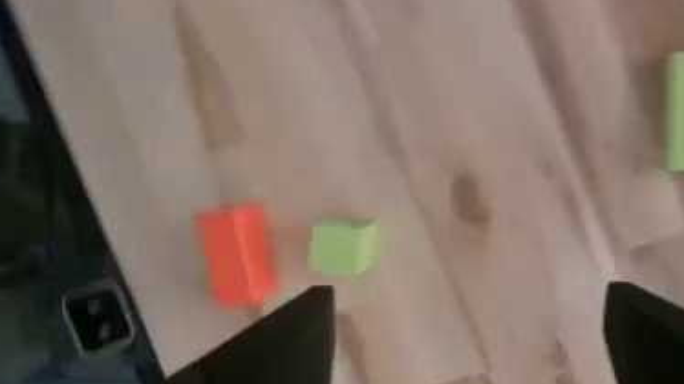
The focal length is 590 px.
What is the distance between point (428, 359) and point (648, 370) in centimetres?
29.3

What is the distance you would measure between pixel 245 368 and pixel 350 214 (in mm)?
304

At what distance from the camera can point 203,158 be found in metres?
0.414

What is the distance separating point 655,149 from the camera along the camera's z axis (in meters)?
0.308

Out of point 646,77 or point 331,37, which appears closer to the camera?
point 646,77

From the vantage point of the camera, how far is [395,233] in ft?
1.205

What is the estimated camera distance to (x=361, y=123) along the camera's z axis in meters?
0.370

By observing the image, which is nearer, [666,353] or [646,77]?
[666,353]

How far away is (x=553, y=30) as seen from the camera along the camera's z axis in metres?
0.324

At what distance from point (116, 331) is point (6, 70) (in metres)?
0.212

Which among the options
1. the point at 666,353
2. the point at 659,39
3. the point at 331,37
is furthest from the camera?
the point at 331,37

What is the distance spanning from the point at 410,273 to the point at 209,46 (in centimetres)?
19.8

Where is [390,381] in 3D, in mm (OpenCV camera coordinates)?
(32, 121, 376)

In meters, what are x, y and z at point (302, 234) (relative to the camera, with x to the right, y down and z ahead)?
(-0.024, 0.028, 0.391)

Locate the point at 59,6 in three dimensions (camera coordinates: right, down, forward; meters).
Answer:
(-0.196, -0.130, 0.449)

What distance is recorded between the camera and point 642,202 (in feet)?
1.026

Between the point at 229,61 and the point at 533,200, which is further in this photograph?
the point at 229,61

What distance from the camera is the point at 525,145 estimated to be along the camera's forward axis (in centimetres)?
33.4

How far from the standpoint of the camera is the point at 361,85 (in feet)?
1.209

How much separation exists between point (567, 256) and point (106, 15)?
0.347m

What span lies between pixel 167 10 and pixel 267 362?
1.258ft

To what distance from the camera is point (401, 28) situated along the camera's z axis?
35.6 cm

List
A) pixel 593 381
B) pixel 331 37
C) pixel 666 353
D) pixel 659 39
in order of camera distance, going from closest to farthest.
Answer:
pixel 666 353 → pixel 659 39 → pixel 593 381 → pixel 331 37
